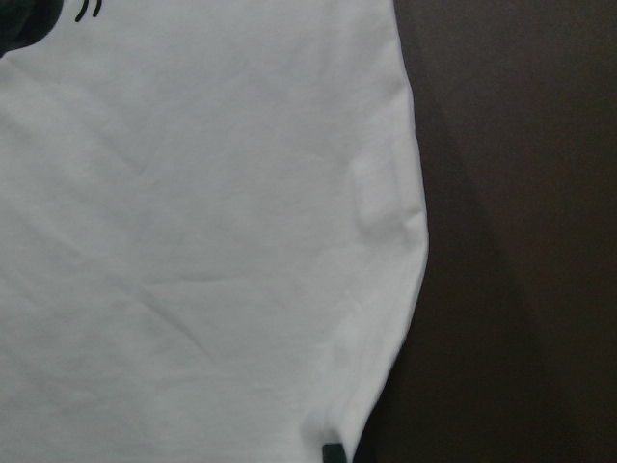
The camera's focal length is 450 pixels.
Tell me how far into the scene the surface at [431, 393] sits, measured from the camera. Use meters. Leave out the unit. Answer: 0.21
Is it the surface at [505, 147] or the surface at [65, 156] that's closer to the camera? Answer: surface at [505, 147]
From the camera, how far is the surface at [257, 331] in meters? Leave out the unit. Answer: 0.22
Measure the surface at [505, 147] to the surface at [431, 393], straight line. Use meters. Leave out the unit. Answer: 0.12
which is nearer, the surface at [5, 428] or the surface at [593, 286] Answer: surface at [593, 286]
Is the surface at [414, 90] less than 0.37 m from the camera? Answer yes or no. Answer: Yes.
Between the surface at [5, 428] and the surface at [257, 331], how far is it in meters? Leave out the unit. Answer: 0.16
